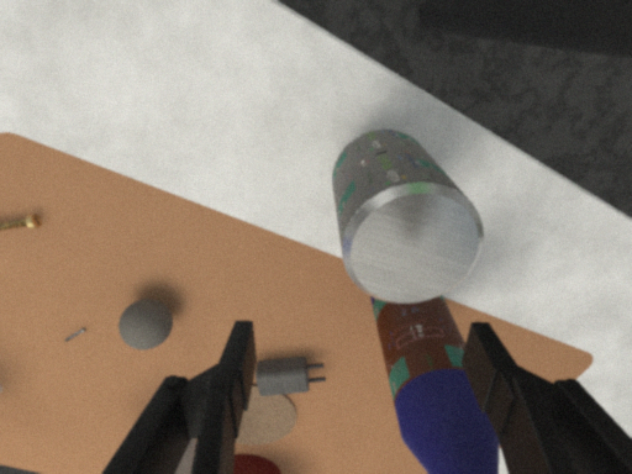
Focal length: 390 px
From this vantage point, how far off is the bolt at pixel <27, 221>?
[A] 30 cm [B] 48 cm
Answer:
A
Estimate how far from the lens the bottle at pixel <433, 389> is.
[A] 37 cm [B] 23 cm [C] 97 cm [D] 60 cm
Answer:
B
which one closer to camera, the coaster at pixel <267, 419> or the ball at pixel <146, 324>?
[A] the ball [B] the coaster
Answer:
A
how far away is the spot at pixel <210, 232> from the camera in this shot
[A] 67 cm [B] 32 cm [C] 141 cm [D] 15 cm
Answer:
B
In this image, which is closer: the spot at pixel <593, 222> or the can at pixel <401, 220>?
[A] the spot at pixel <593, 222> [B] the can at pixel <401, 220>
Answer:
B
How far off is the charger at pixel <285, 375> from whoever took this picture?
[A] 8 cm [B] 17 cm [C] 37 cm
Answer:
C
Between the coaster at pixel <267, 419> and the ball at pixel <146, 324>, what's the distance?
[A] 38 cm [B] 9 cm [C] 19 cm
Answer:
C
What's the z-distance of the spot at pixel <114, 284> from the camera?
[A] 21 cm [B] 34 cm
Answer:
B
